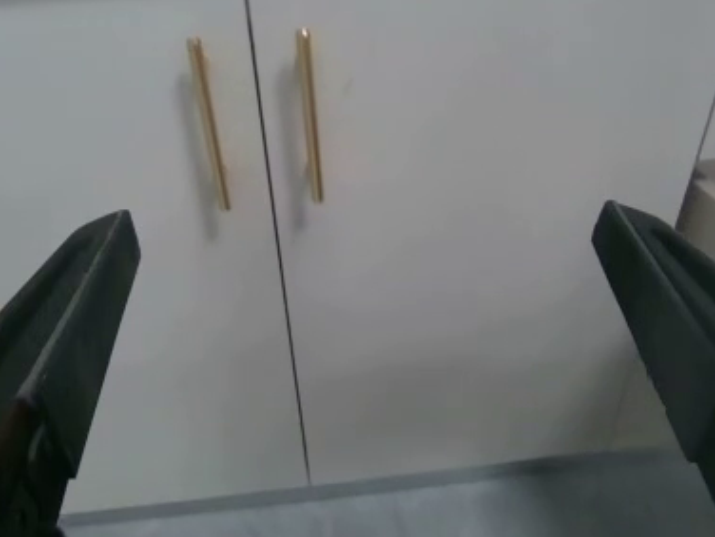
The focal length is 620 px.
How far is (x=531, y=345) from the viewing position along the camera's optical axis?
0.745 metres

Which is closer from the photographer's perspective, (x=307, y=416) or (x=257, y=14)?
(x=257, y=14)

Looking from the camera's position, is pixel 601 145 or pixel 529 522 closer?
pixel 601 145

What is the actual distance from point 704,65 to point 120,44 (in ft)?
1.630

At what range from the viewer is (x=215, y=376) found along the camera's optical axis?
2.277 feet

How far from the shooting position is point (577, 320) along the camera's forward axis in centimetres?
73.1

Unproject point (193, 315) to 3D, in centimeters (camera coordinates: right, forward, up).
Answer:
(-17.0, 63.3, -4.8)

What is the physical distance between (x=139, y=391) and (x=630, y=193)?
559 millimetres

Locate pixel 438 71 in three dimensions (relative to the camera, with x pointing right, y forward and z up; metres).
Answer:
(0.066, 0.518, 0.164)

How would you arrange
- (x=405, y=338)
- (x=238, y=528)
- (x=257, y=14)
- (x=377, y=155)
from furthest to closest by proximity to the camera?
1. (x=238, y=528)
2. (x=405, y=338)
3. (x=377, y=155)
4. (x=257, y=14)

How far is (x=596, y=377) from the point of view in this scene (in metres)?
0.800

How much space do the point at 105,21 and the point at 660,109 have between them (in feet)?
1.586

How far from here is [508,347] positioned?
29.18 inches

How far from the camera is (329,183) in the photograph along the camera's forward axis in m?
0.569

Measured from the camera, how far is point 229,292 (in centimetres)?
62.4

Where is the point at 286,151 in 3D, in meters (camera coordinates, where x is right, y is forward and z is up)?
(-0.063, 0.541, 0.102)

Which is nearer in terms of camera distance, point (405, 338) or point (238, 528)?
point (405, 338)

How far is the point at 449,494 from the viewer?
968 millimetres

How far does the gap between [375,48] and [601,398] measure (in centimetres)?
56.7

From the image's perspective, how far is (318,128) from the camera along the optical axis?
531mm

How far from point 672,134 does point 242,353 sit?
1.585 feet

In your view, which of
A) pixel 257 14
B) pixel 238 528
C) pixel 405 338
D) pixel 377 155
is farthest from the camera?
pixel 238 528

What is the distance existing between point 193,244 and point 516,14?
1.133ft
